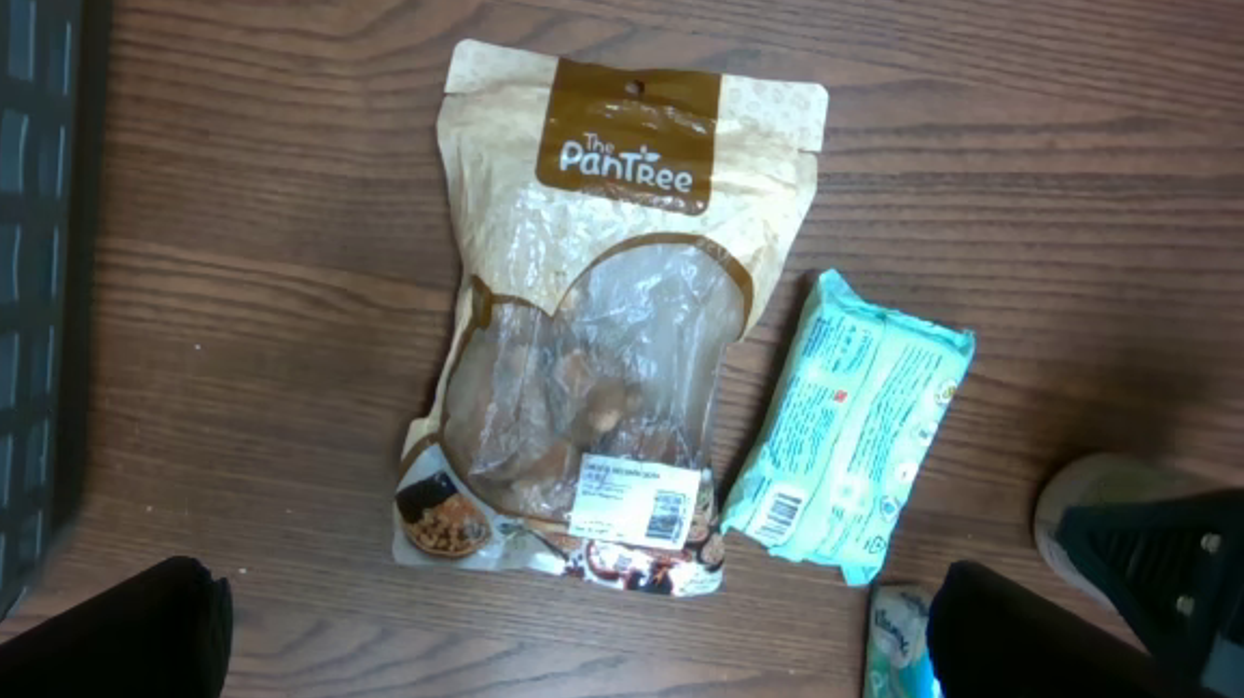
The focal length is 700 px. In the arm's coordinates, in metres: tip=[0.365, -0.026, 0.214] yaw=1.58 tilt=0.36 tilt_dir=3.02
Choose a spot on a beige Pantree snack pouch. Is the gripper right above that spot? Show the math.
Beige Pantree snack pouch: at (632, 175)
Going straight down, the gripper lands at: (532, 386)
Offset right in the picture ≈ 0.040 m
Offset up in the picture ≈ 0.085 m
Picture right, in the arm's axes = (cos(yaw), sin(yaw)) = (cos(1.58), sin(1.58)) = (-0.009, 1.000)
Picture up, in the arm's axes = (-sin(yaw), cos(yaw)) = (-1.000, -0.009)
Move = offset right × picture right + offset up × picture up = 0.040 × (-0.009, 1.000) + 0.085 × (-1.000, -0.009) = (-0.085, 0.039) m
New position = tip + move = (0.365, -0.026) + (-0.085, 0.039) = (0.280, 0.013) m
Distance to move = √((-0.085)² + 0.039²) = 0.094 m
Lined up (within 0.02 m)? 0.094 ≥ 0.02, so no
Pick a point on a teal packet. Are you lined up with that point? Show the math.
Teal packet: at (878, 363)
Going straight down, the gripper lands at: (532, 386)
Offset right in the picture ≈ 0.145 m
Offset up in the picture ≈ 0.011 m
Picture right, in the arm's axes = (cos(yaw), sin(yaw)) = (cos(1.58), sin(1.58)) = (-0.009, 1.000)
Picture up, in the arm's axes = (-sin(yaw), cos(yaw)) = (-1.000, -0.009)
Move = offset right × picture right + offset up × picture up = 0.145 × (-0.009, 1.000) + 0.011 × (-1.000, -0.009) = (-0.012, 0.145) m
New position = tip + move = (0.365, -0.026) + (-0.012, 0.145) = (0.353, 0.119) m
Distance to move = √((-0.012)² + 0.145²) = 0.145 m
Lined up (within 0.02 m)? 0.145 ≥ 0.02, so no
